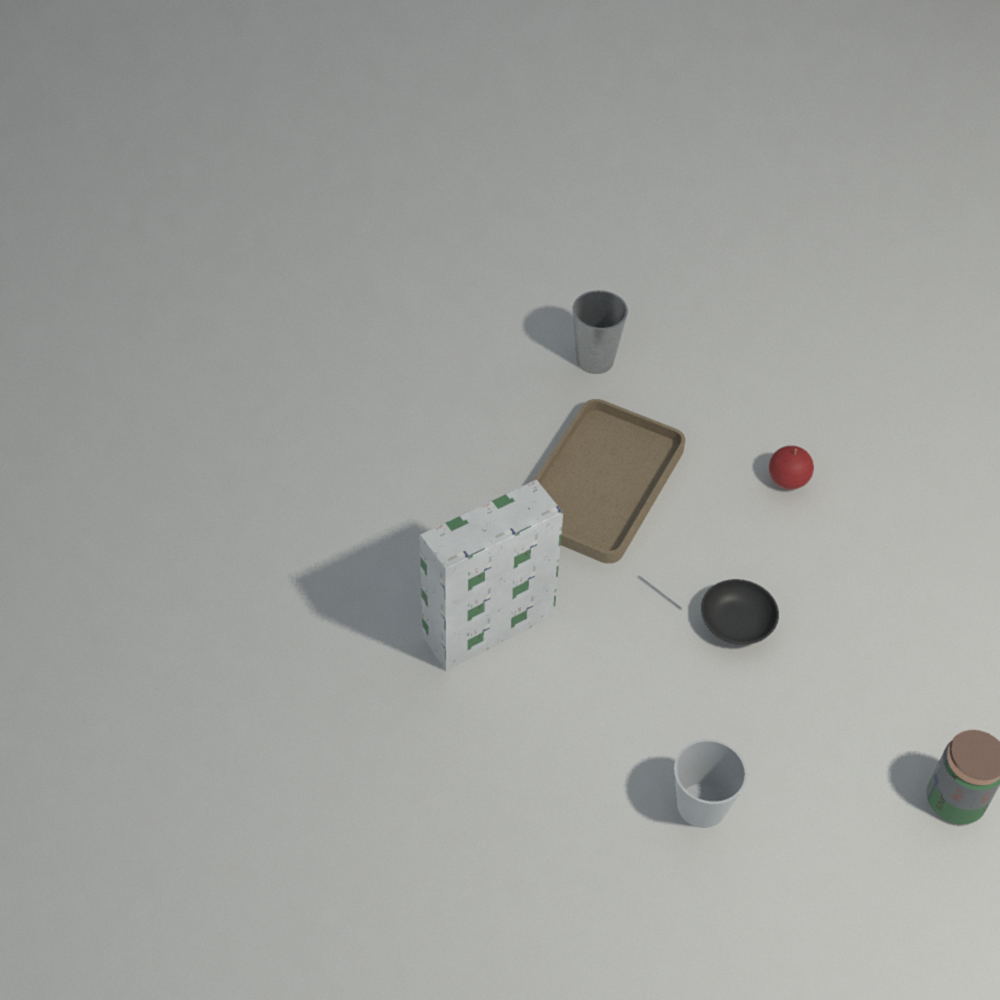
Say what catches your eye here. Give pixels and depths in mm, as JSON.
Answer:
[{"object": "cup", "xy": [708, 781], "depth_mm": 1914}, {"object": "tray", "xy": [608, 476], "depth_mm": 2214}]

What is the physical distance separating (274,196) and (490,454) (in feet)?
2.091

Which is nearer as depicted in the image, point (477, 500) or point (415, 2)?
point (477, 500)

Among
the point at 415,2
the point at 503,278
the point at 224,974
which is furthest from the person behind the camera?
the point at 415,2

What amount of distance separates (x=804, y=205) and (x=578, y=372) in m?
0.530

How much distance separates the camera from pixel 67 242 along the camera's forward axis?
2488mm

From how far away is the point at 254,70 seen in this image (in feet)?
9.078

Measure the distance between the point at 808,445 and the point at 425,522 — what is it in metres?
0.556

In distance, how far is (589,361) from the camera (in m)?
2.316

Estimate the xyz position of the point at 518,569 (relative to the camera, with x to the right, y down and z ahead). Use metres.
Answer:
(0.022, 0.084, 1.936)

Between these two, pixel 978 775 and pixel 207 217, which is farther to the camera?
pixel 207 217

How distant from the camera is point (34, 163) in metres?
2.603

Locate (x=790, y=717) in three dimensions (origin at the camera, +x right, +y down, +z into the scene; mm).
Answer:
(360, 269, 1984)

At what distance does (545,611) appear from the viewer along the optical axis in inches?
80.64

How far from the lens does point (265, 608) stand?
81.44 inches

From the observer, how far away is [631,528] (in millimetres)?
2135

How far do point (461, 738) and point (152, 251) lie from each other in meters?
0.986

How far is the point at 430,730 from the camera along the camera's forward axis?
1.961 meters
